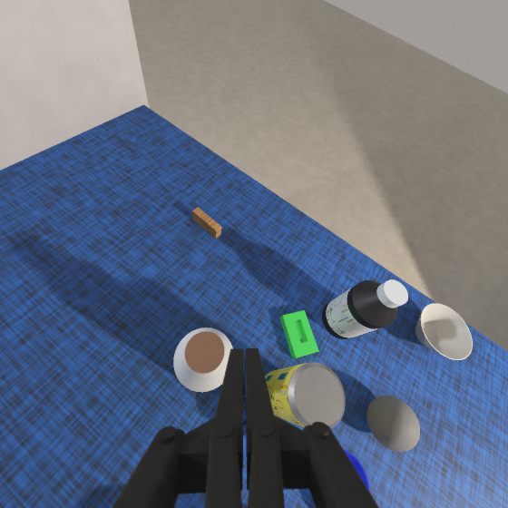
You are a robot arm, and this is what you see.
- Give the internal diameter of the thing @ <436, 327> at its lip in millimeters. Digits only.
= 82
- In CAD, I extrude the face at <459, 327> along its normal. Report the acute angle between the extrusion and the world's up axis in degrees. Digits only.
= 60
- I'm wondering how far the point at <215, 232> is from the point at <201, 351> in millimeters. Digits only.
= 247
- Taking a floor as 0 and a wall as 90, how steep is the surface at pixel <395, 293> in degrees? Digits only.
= 0
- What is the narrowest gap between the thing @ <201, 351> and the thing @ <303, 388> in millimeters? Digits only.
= 50
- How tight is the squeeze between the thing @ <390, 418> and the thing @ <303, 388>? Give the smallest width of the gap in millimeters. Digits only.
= 88
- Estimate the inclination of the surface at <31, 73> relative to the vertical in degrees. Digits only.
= 0
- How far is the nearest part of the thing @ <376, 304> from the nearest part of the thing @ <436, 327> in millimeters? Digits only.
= 81
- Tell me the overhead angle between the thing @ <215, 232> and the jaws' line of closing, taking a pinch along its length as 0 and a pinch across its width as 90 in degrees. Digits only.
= 41
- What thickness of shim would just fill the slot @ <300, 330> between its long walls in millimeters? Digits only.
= 11
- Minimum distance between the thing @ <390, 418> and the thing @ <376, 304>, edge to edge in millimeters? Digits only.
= 78
